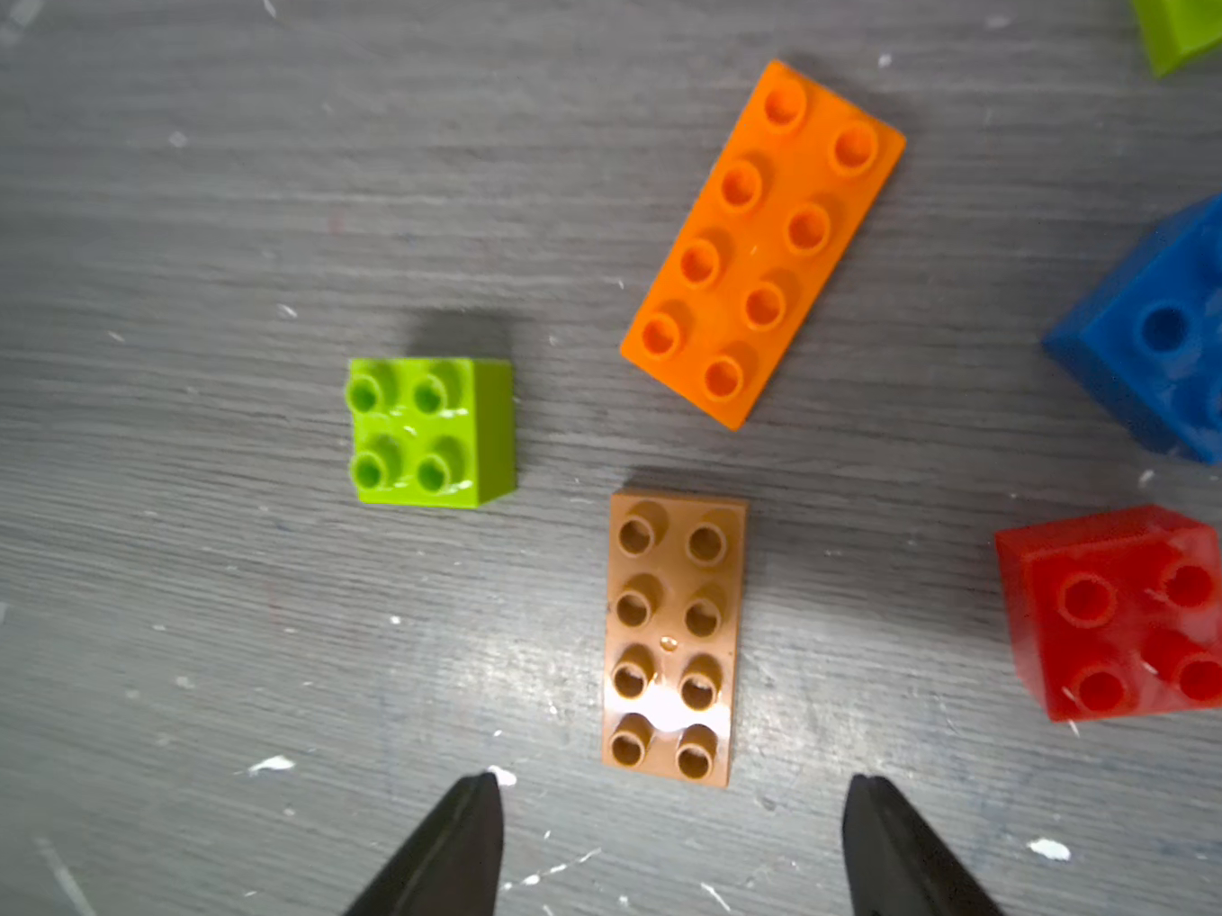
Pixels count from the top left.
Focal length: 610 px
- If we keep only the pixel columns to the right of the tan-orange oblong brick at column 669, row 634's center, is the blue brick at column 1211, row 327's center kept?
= yes
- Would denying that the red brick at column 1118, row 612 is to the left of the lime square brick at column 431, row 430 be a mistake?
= no
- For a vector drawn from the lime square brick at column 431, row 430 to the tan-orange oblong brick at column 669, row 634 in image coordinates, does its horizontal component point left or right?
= right
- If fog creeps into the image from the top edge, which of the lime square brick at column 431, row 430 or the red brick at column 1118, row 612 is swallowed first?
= the lime square brick
